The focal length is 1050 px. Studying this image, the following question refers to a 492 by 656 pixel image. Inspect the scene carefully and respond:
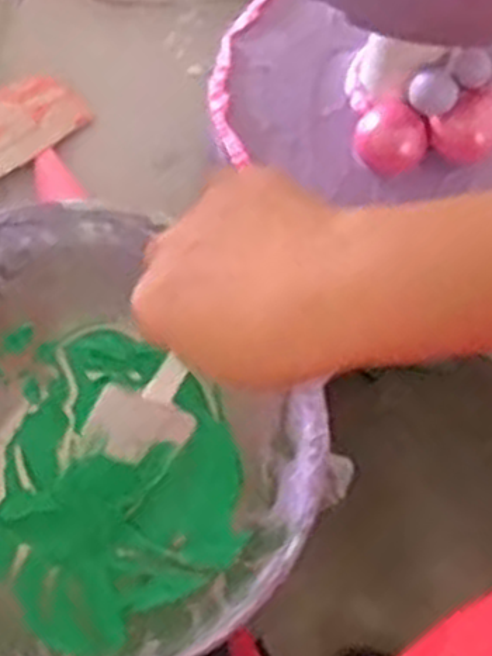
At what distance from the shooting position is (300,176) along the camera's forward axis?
591mm

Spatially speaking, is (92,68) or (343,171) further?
(92,68)

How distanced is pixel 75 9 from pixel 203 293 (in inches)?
15.92

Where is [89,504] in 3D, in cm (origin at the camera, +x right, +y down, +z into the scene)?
(-8.8, 9.8, 58.2)

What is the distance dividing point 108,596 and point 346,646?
80.3cm

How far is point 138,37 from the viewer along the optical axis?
72.2cm

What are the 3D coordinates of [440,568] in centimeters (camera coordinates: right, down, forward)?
(23.8, 29.5, 133.4)

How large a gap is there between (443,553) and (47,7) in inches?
34.89

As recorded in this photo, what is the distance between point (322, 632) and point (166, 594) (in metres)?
0.788

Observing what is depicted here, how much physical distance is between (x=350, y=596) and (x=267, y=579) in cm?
86.3

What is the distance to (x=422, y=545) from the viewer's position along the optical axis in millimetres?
1334

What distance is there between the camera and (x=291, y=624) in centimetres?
128.9

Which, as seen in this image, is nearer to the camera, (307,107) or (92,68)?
(307,107)

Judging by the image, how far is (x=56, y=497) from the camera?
576 millimetres

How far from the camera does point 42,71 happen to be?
703 millimetres

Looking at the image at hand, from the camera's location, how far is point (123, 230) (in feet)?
1.851

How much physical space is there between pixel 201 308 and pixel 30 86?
13.73 inches

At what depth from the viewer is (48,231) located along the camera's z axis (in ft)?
1.855

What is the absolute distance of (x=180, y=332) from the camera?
0.395 m

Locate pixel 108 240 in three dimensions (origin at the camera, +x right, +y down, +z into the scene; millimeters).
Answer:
(-75, -48, 569)
